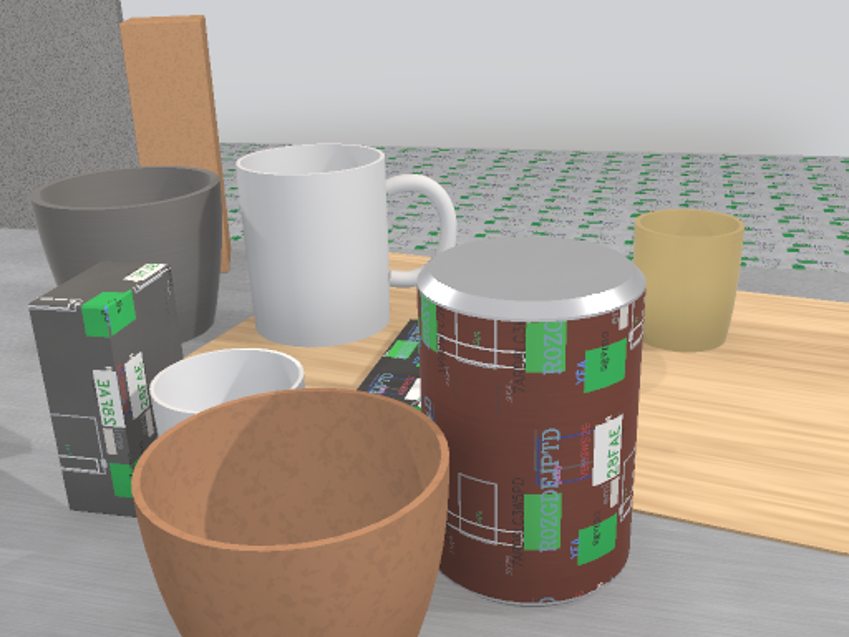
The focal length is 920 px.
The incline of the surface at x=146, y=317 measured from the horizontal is 90 deg.
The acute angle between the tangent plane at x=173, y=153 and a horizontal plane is 90 deg.
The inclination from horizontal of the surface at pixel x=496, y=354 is 90 deg.
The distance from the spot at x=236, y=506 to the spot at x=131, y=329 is 0.084 m.
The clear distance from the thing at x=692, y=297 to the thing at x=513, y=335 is 0.154 m.
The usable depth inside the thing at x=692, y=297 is 0.062 m.
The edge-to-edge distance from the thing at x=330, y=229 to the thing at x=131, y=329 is 0.119 m.
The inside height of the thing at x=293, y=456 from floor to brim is 0.065 m.
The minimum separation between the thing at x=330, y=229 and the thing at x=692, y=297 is 0.102 m.
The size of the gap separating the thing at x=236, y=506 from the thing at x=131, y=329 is 0.057 m.
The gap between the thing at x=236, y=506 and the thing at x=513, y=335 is 0.004 m.
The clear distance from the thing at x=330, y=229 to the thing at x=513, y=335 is 0.171 m.
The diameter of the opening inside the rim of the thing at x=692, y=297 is 0.051 m.
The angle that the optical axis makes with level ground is 22 deg.
